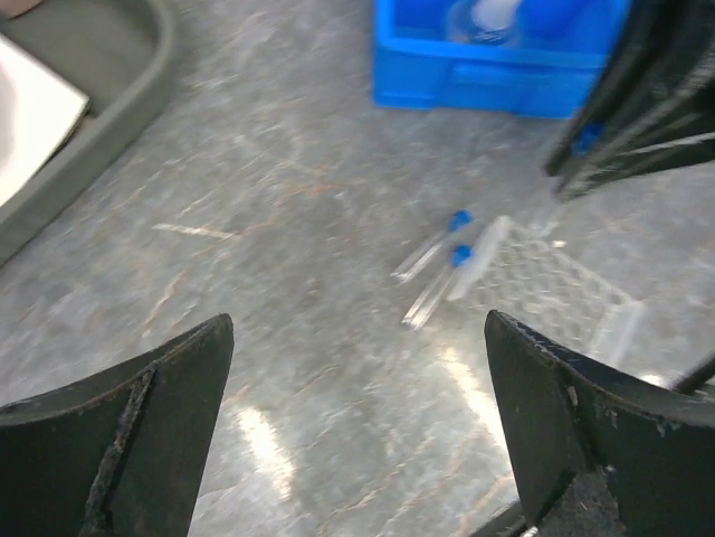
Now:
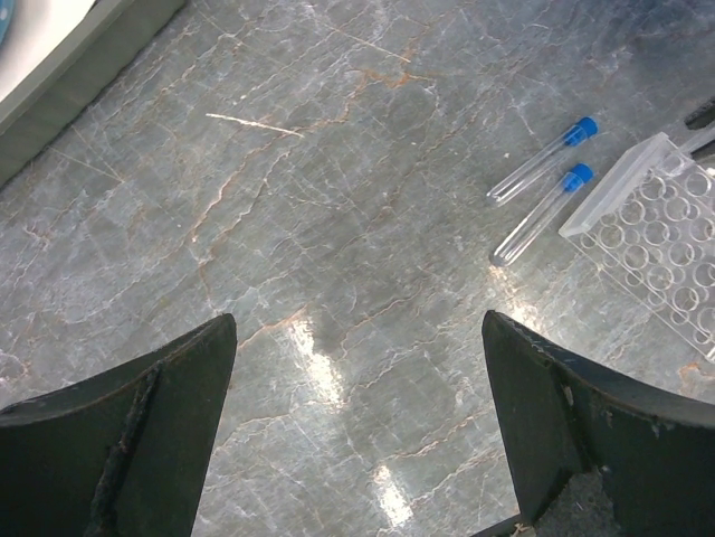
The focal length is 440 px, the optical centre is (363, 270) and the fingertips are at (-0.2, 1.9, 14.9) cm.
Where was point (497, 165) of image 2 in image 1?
[399, 251]
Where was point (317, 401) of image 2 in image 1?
[265, 467]
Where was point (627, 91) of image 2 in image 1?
[489, 188]
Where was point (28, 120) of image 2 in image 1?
out of view
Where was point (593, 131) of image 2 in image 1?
[469, 219]
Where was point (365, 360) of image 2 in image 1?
[306, 424]
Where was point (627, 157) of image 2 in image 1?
[484, 235]
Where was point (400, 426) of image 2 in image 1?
[342, 481]
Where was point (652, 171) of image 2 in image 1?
[504, 244]
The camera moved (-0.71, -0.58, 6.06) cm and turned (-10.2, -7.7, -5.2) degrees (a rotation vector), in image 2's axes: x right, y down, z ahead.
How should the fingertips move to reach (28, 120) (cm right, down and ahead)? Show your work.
Same point in image 1: out of view, so can't triangulate
Estimated depth ≈ 26.0 cm
Right of the camera ≈ -20.1 cm
Down from the camera ≈ -9.0 cm
Offset = (right, down, depth) - fingertips = (-20.1, -9.0, 26.0) - (-0.2, 1.9, 14.9) = (-19.9, -10.9, 11.1) cm
Between the fingers? no
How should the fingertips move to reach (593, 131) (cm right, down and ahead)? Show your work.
Same point in image 1: (469, 219)
Lens distortion: too large to triangulate
Estimated depth ≈ 28.3 cm
Right of the camera ≈ 15.0 cm
Down from the camera ≈ -9.0 cm
Offset = (right, down, depth) - fingertips = (15.0, -9.0, 28.3) - (-0.2, 1.9, 14.9) = (15.2, -10.9, 13.4) cm
Between the fingers? no
